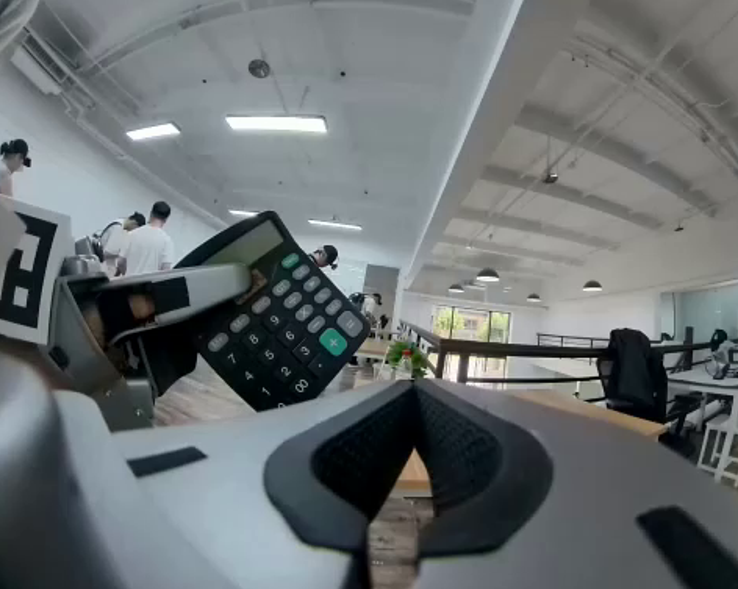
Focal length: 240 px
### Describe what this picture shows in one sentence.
A wide-angle gripper camera view shows dark gripper fingers in front, another gripper holding a black calculator on the left, and a bright white room with people, tables and railings behind.

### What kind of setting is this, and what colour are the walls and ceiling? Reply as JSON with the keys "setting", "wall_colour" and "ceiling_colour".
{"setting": "large indoor room", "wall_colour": "white", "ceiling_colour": "white"}

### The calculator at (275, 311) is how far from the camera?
Roughly 0.20 m from the viewpoint.

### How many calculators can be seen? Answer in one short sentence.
There is one calculator.

